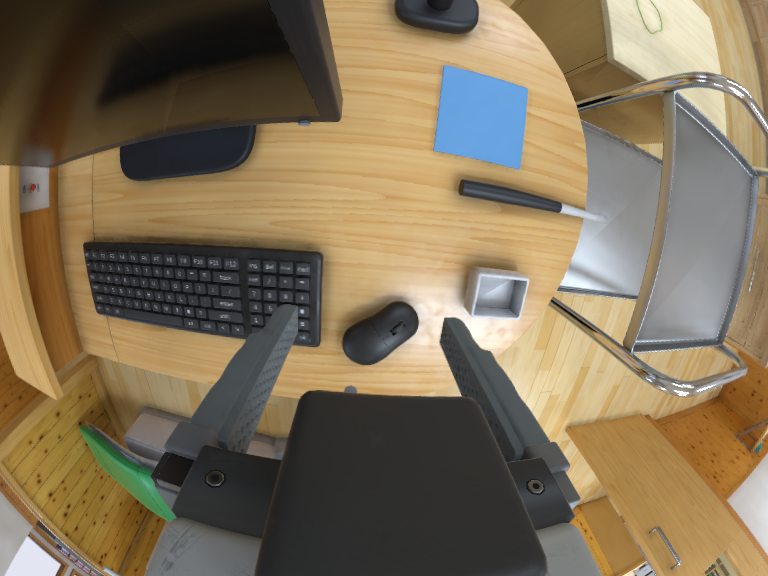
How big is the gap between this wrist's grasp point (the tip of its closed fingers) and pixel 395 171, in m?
0.246

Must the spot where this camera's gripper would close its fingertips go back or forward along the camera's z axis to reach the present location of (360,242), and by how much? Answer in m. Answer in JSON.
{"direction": "forward", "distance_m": 0.210}

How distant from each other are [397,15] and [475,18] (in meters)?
0.098

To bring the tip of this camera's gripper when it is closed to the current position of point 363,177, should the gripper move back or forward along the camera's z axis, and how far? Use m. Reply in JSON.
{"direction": "forward", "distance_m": 0.184}

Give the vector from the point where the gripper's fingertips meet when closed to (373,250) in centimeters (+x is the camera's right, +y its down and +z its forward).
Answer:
(-0.6, -6.8, 21.4)

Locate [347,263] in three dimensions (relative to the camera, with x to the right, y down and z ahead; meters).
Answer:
(-0.047, -0.031, 0.385)

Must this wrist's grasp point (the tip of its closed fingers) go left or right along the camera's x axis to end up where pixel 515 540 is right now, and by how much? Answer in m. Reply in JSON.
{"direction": "right", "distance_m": 0.022}

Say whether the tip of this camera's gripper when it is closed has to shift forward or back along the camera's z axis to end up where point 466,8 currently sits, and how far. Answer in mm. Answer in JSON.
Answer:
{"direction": "forward", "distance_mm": 88}

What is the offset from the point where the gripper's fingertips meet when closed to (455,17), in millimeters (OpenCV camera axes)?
(96, -354, 94)

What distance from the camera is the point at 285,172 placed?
34.4 cm

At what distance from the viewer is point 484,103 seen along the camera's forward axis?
1.057 feet

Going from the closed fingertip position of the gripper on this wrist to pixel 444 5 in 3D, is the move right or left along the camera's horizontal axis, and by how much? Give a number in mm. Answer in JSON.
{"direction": "right", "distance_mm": 79}

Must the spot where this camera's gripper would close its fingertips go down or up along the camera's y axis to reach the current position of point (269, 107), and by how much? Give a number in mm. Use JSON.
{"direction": "up", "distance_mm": 173}

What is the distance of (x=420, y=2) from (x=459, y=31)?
0.204 feet

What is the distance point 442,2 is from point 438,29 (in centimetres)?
4.2

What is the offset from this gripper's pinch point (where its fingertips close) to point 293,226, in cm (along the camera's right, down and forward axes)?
(-10.7, -9.8, 19.9)

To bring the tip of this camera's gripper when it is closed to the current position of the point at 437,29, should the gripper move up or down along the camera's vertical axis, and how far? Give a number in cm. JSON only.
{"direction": "up", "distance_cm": 34.5}

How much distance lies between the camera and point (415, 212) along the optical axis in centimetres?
36.8

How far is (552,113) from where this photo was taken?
32.8cm

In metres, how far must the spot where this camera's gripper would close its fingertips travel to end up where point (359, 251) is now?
0.225
